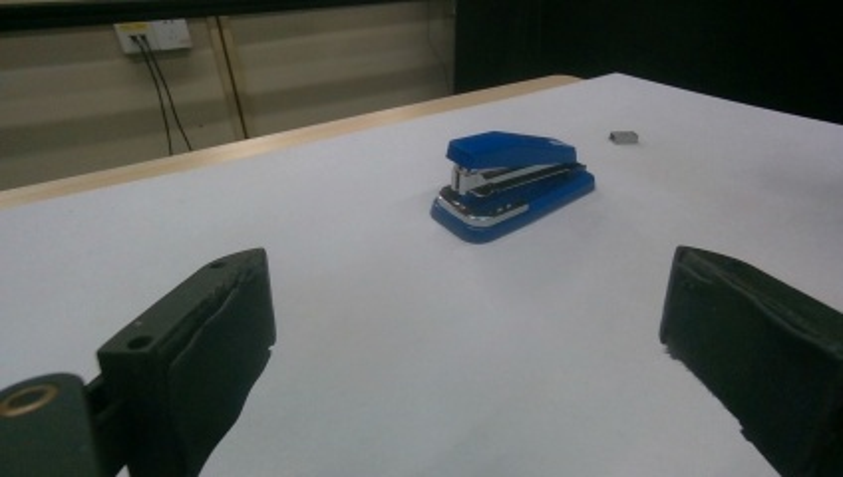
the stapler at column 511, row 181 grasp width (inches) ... 2.6
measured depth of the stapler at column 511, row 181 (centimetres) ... 30.5
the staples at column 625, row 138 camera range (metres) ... 0.422
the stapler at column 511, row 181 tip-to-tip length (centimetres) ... 11.4
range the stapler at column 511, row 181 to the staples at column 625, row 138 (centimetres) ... 18.9
